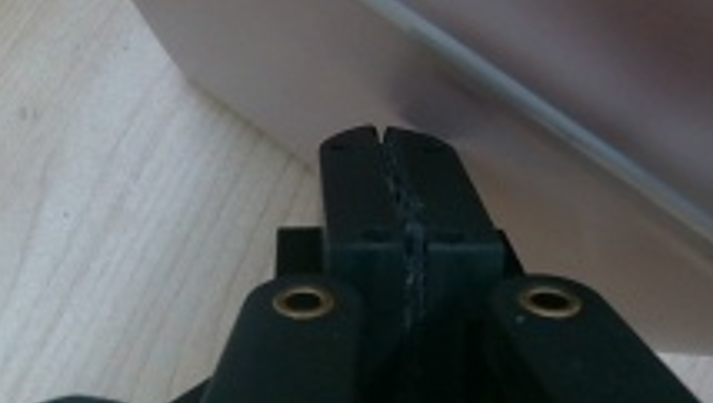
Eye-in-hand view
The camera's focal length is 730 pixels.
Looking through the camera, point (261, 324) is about 7 centimetres away.
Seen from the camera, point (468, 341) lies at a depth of 9 centimetres.
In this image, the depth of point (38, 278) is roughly 19 centimetres.
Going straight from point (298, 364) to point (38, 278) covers 15 centimetres.
